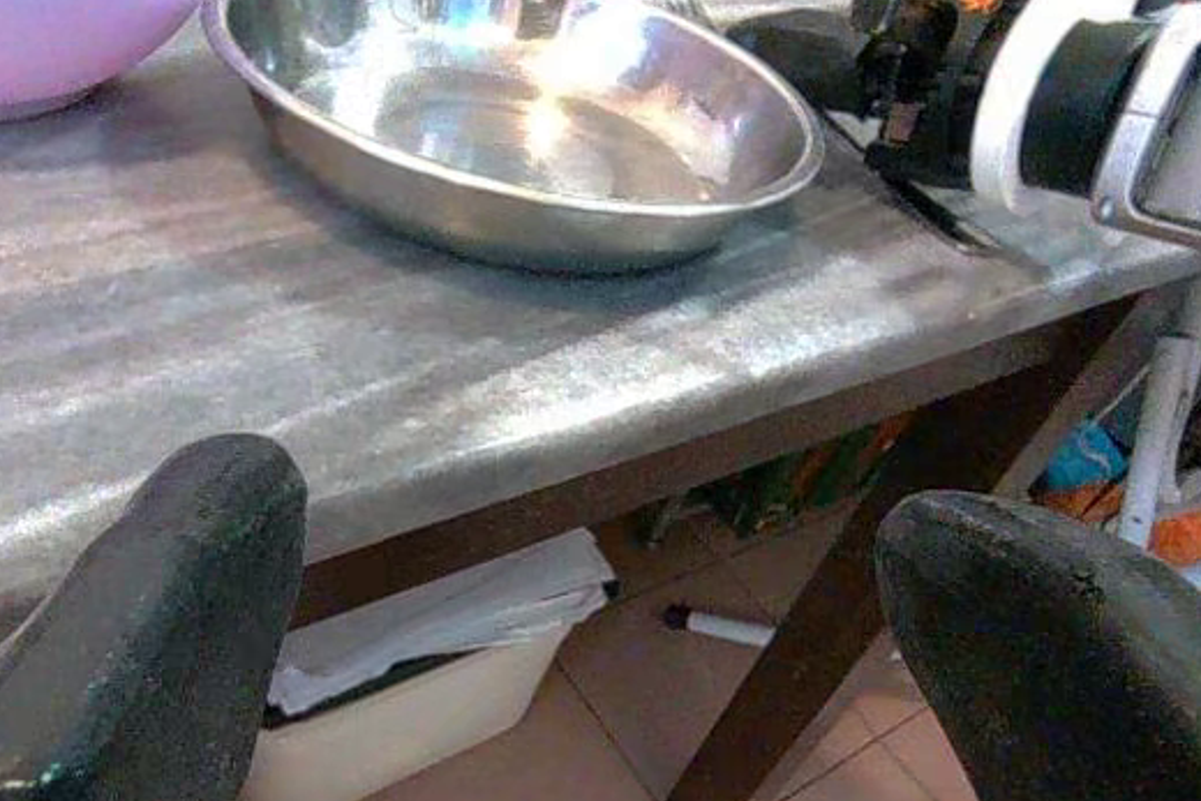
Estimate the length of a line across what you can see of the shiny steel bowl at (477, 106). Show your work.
Actual size ≈ 14.5 cm
Opposite edges: (211, 40), (801, 187)
Apparent size = sqrt((801 - 211)^2 + (187 - 40)^2) = 608 px
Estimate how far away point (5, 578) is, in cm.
13.8
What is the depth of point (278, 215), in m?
0.22
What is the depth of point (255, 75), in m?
0.21
